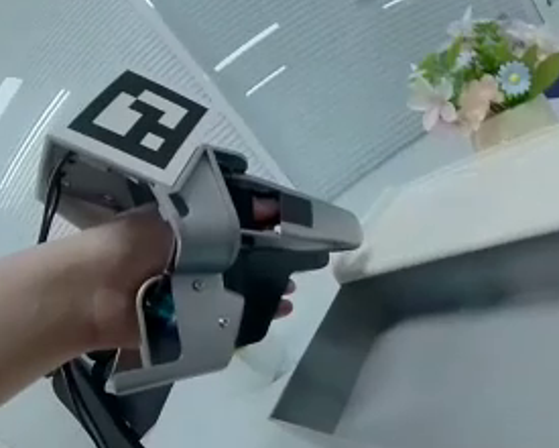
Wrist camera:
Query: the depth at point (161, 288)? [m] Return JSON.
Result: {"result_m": 0.153}
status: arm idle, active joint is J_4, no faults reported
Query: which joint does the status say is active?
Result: the active joint is J_4.
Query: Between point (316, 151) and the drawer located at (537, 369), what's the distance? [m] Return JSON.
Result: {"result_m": 0.929}
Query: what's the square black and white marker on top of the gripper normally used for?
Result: it's normally used so a camera can track the position and orientation of whatever it's attached to.
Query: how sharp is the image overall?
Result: a bit soft and blurry
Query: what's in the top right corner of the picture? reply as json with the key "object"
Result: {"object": "flowers"}
